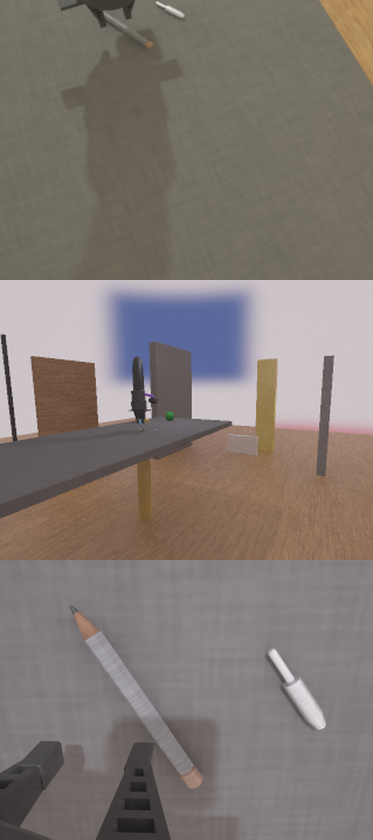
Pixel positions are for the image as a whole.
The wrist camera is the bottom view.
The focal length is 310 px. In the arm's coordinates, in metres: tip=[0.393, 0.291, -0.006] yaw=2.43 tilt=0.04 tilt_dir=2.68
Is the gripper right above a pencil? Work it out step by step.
Pencil: pixel (137, 699)
Where the gripper would land: (117, 715)
Error right in the picture ≈ 0.012 m
Error up in the picture ≈ 0.012 m
Picture right, in the arm's axes = (cos(yaw), sin(yaw)) = (cos(2.43), sin(2.43)) = (-0.757, 0.653)
Picture up, in the arm's axes = (-sin(yaw), cos(yaw)) = (-0.653, -0.757)
Move = error right · picture right + error up · picture up = 0.012 · (-0.757, 0.653) + 0.012 · (-0.653, -0.757) = (-0.017, -0.001) m
Goal = tip + move = (0.393, 0.291) + (-0.017, -0.001) = (0.376, 0.290) m
Distance to move = √((-0.017)² + (-0.001)²) = 0.017 m
Lined up (within 0.02 m)? 0.017 < 0.02, so yes
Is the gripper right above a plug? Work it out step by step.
Plug: pixel (299, 692)
Where the gripper would land: (117, 715)
Error right in the picture ≈ 0.085 m
Error up in the picture ≈ 0.015 m
Picture right, in the arm's axes = (cos(yaw), sin(yaw)) = (cos(2.43), sin(2.43)) = (-0.757, 0.653)
Picture up, in the arm's axes = (-sin(yaw), cos(yaw)) = (-0.653, -0.757)
Move = error right · picture right + error up · picture up = 0.085 · (-0.757, 0.653) + 0.015 · (-0.653, -0.757) = (-0.074, 0.044) m
Goal = tip + move = (0.393, 0.291) + (-0.074, 0.044) = (0.319, 0.335) m
Distance to move = √((-0.074)² + 0.044²) = 0.086 m
Lined up (within 0.02 m)? 0.086 ≥ 0.02, so no
